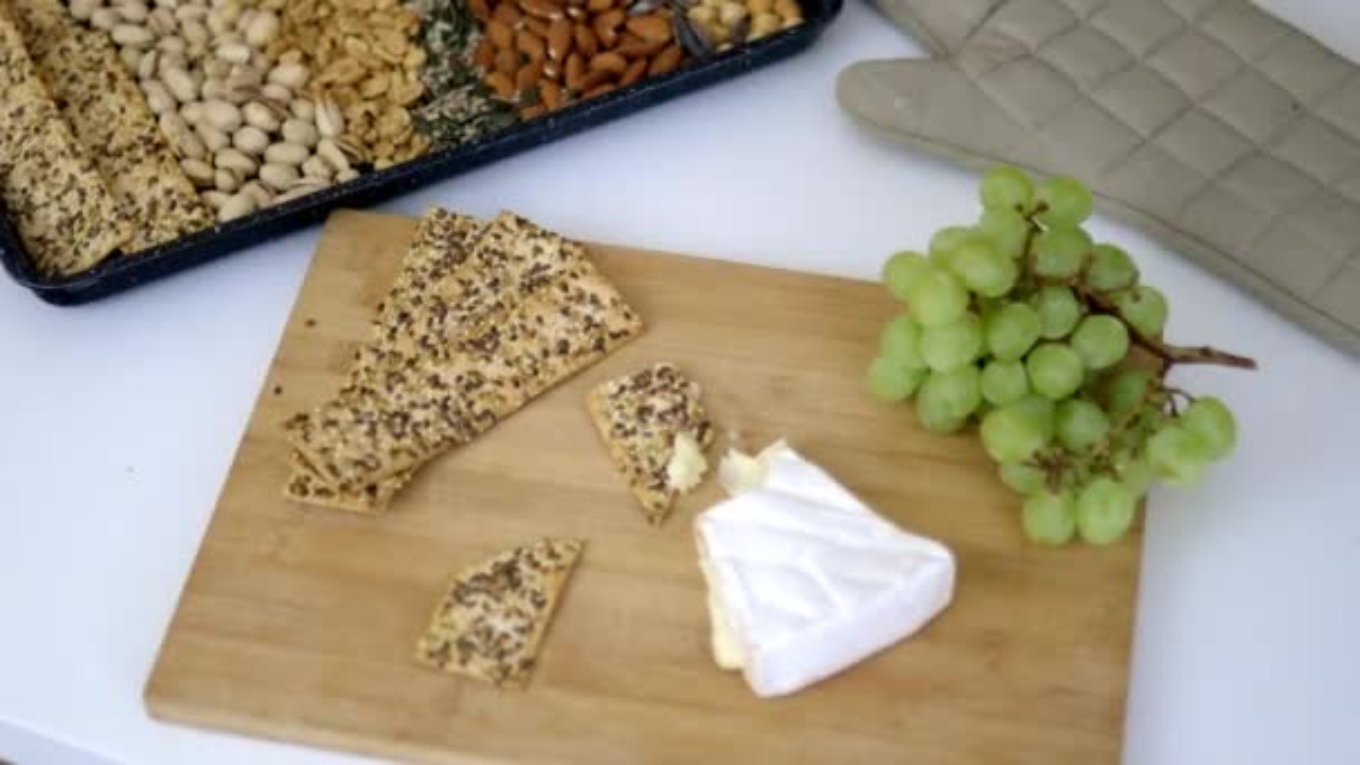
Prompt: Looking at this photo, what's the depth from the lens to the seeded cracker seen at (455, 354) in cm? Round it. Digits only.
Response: 89

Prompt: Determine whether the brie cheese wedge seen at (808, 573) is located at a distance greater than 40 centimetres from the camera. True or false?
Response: True

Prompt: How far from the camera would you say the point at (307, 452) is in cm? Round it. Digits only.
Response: 87

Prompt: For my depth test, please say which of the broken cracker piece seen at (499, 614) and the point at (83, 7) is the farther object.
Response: point at (83, 7)

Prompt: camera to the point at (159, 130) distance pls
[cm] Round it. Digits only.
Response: 100

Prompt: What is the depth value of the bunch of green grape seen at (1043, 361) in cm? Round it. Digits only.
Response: 83

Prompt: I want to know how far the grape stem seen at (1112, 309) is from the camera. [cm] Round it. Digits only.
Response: 84

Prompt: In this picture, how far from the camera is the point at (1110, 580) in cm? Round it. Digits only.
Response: 84

